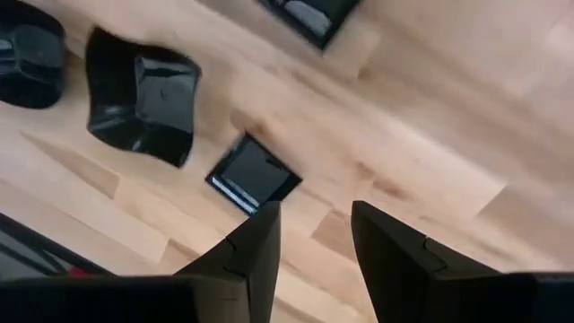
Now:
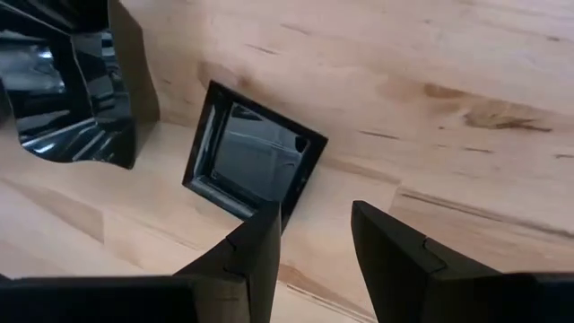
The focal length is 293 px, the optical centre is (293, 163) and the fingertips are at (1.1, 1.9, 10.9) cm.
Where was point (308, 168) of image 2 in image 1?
[287, 190]
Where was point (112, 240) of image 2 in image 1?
[122, 198]
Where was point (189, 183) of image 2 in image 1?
[210, 180]
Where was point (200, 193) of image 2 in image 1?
[217, 189]
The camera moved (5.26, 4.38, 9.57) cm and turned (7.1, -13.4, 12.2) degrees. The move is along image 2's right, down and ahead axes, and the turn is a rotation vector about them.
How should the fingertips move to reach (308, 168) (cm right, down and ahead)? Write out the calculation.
Match in image 1: (287, 190)
Lens distortion: small
Corrected for the turn = (287, 190) rotated by (-7.1, 13.4, -12.2) degrees = (367, 221)
Disparity in x = 367 - 308 = 59 px
Pixels from centre = 367 - 293 = 74 px
Depth = (focal length × move right - pixels from centre × move ahead) / disparity = (293 × 5.26 - 74 × 9.57) / 59 = (1541.18 - 708.18) / 59 = 833 / 59 = 14.1 cm
Right of the camera = (x - centre x) × depth / focal length = (308 - 293) × 14.1 / 293 = 0.7 cm
Down from the camera = (y - centre y) × depth / focal length = (168 - 163) × 14.1 / 293 = 0.2 cm
From the fingertips = (right, down, depth) - fingertips = (0.7, 0.2, 14.1) - (1.1, 1.9, 10.9) = (-0.4, -1.7, 3.2) cm
If I closed now, would that point be between the fingertips? no
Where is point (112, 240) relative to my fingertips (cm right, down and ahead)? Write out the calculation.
Match in image 1: (122, 198)
Lens distortion: small
Corrected for the turn = (122, 198) rotated by (-7.1, 13.4, -12.2) degrees = (214, 257)
Disparity in x = 214 - 112 = 102 px
Pixels from centre = 214 - 293 = -79 px
Depth = (focal length × move right - pixels from centre × move ahead) / disparity = (293 × 5.26 - (-79) × 9.57) / 102 = (1541.18 - (-756.03)) / 102 = 2297.21 / 102 = 22.5 cm
Right of the camera ≈ -14.1 cm
Down from the camera ≈ 6.0 cm
From the fingertips = (right, down, depth) - fingertips = (-14.1, 6.0, 22.5) - (1.1, 1.9, 10.9) = (-15.2, 4.1, 11.6) cm
If I closed now, would that point be between the fingertips? no
